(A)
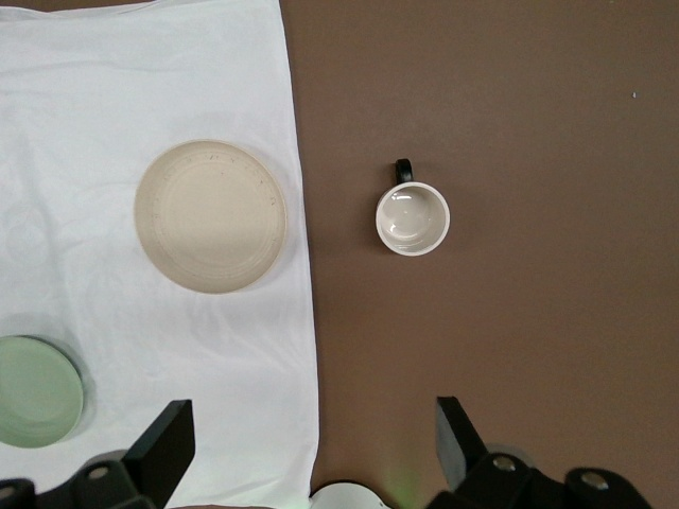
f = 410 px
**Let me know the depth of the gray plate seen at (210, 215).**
The camera is 60.8 cm from the gray plate seen at (210, 215).

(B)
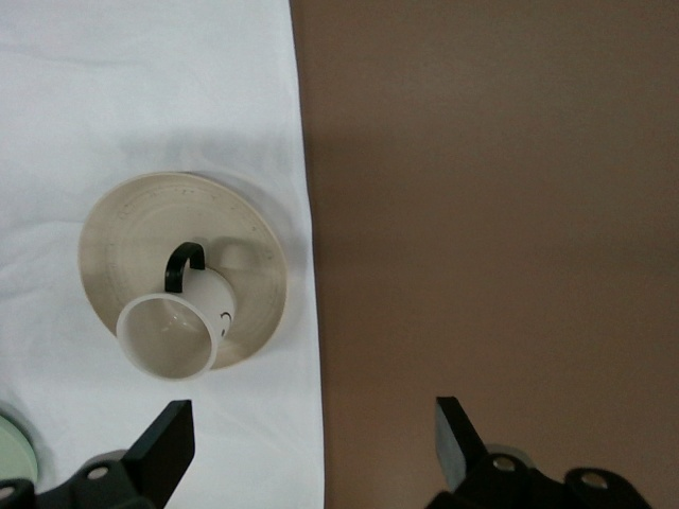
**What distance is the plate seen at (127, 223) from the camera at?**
The depth is 42.9 cm.

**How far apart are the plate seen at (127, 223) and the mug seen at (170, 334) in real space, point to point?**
Just about 13.3 cm.

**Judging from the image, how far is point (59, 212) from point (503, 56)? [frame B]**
approx 47.5 cm

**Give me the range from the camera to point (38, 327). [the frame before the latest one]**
Around 65.8 cm.

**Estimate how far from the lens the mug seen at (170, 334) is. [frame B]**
Estimated at 46.6 cm.

